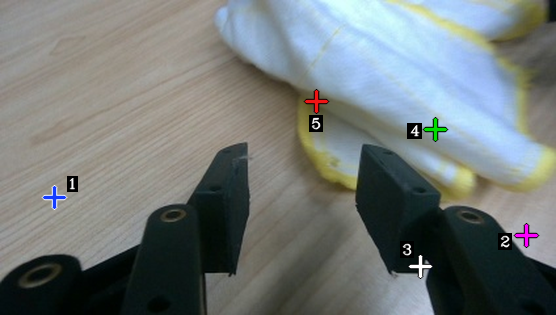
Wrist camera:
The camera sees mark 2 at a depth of 11.3 centimeters.
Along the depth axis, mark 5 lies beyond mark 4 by 3.3 centimeters.
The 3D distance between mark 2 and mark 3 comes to 7.2 centimeters.
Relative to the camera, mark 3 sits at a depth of 7.5 centimeters.
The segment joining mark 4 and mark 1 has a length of 15.9 centimeters.
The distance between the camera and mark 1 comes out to 12.4 centimeters.
